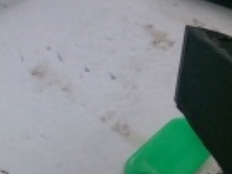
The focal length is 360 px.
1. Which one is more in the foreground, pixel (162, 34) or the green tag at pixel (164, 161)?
The green tag at pixel (164, 161)
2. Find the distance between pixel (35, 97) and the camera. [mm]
About 178 mm
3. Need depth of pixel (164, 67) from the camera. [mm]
About 208 mm
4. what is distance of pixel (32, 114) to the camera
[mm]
About 172 mm
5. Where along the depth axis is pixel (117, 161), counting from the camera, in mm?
About 166 mm
